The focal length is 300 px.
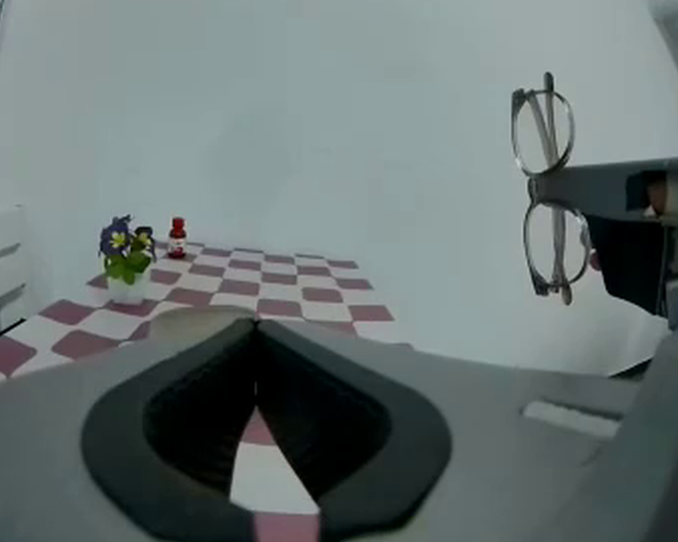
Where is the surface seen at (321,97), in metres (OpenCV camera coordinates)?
(-0.029, -0.487, 0.772)

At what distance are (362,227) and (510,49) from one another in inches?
31.99

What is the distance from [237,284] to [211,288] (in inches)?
2.46

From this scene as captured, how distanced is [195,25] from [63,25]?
45.7cm

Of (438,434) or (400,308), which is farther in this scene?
(400,308)

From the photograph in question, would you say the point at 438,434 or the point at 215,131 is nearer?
the point at 438,434

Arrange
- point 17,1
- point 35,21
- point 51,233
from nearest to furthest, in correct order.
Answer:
point 17,1 < point 35,21 < point 51,233

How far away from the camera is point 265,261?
810 millimetres

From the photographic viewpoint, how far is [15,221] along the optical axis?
53.6 cm

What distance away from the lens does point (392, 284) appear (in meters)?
1.013

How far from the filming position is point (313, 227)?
89.7 cm

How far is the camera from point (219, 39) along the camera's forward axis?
25.22 inches

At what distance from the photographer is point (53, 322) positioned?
346 mm

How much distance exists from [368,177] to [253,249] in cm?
40.2

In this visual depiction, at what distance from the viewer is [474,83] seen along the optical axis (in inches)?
33.79

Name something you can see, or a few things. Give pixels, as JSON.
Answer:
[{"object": "glasses", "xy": [538, 189]}]

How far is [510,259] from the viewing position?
43.11 inches

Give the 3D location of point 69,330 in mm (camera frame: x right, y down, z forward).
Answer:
(-379, 116, 347)
